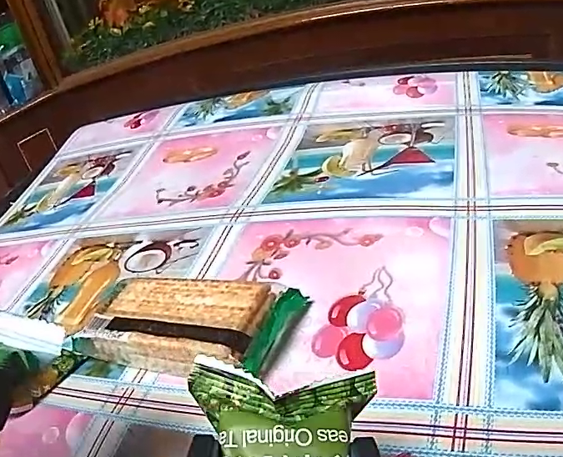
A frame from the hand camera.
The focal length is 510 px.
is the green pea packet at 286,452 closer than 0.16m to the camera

Yes

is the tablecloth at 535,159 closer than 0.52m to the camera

Yes

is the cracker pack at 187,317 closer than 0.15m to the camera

No

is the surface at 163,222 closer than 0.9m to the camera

Yes

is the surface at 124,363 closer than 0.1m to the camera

No

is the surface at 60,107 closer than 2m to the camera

Yes

